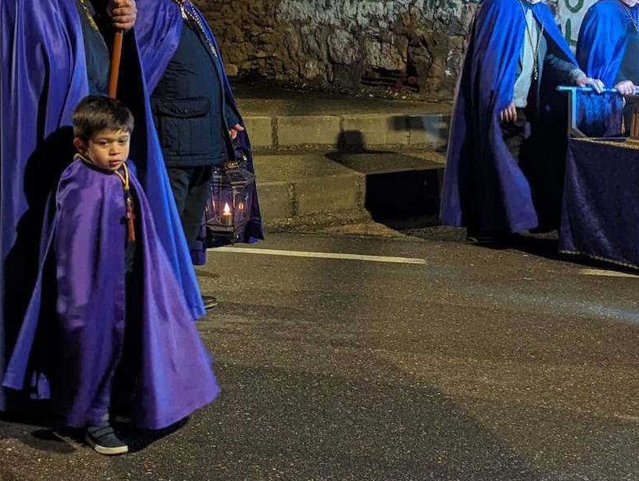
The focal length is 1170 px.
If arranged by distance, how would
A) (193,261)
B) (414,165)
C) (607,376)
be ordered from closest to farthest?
(607,376), (193,261), (414,165)

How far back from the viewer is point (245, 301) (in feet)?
20.4

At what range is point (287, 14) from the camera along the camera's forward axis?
512 inches

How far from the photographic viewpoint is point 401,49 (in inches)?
474

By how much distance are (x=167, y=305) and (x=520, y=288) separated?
306 centimetres

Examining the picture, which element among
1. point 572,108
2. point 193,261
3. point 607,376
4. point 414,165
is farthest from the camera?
point 414,165

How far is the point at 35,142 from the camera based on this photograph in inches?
163

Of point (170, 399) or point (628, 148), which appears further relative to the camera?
point (628, 148)

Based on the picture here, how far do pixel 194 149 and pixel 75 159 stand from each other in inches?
57.5

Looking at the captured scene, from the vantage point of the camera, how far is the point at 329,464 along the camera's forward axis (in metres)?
4.18

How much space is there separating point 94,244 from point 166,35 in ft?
5.51

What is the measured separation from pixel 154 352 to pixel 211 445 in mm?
512

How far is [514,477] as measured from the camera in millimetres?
4097

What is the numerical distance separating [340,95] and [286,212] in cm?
400

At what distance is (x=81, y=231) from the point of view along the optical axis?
3997 mm

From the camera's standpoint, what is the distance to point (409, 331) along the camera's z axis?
576 centimetres

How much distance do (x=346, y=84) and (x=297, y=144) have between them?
2.50 meters

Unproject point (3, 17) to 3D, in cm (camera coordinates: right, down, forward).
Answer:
(-111, -78, 405)

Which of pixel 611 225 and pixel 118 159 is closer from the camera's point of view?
pixel 118 159

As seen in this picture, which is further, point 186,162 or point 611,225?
point 611,225

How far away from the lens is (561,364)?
17.4ft

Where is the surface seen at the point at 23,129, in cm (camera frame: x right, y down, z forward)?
(-105, -39, 409)

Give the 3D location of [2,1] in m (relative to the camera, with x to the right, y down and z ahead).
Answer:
(-1.11, -0.84, 4.05)
